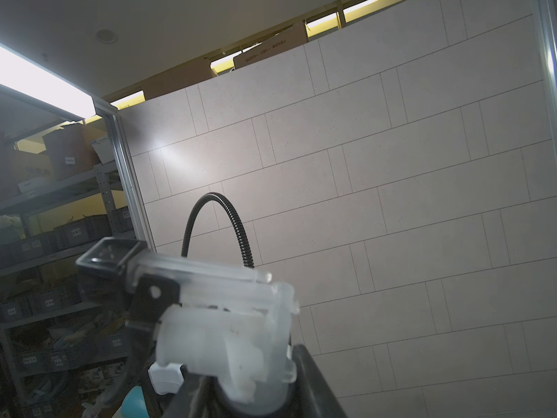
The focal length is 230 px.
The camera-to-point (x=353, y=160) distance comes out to 62.3cm.
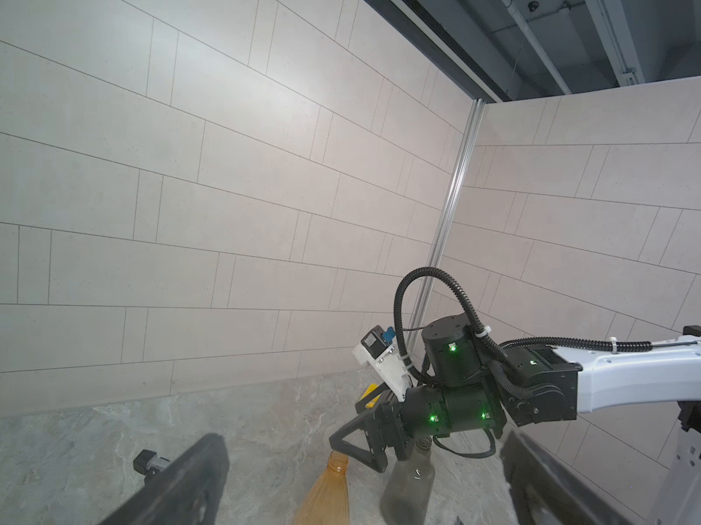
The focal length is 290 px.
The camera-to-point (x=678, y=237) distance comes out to 60.3cm.
